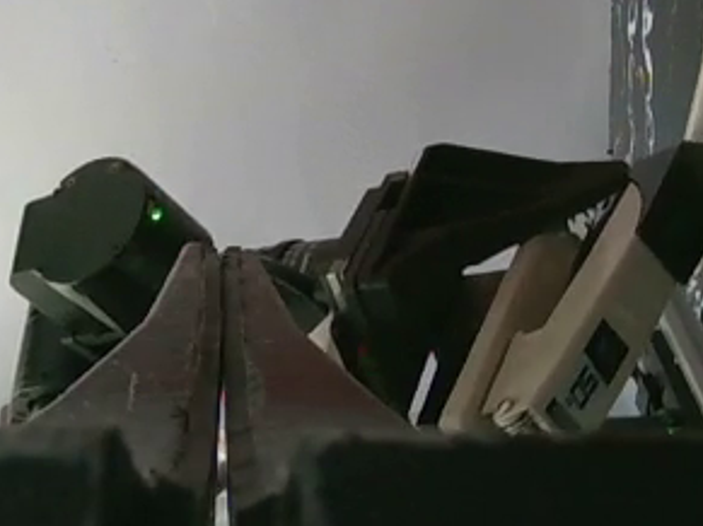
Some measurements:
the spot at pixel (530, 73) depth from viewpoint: 79 cm
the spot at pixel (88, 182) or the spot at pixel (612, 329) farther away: the spot at pixel (88, 182)
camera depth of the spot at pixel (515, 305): 36 cm
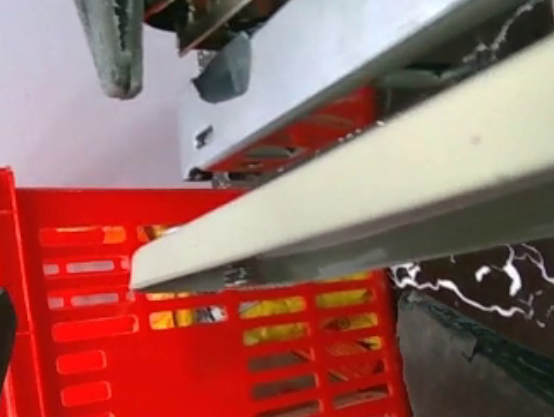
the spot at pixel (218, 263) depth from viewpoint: 8 cm
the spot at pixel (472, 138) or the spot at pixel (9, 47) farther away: the spot at pixel (9, 47)
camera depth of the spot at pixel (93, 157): 63 cm
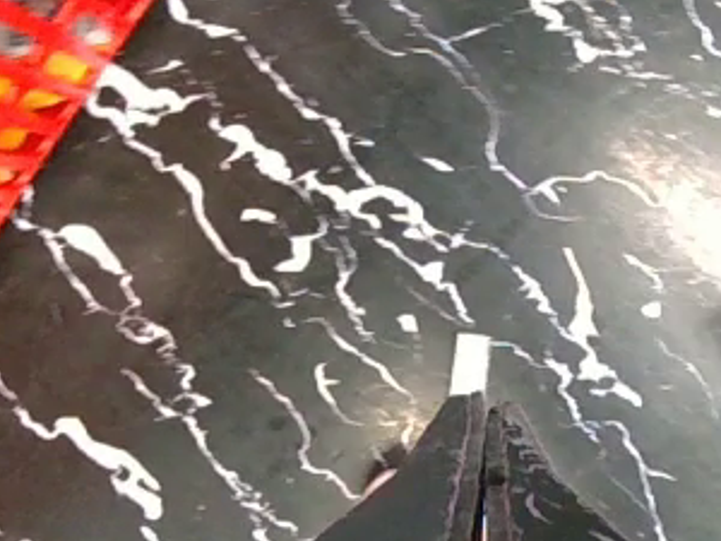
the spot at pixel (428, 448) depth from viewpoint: 11 cm
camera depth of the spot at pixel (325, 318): 36 cm
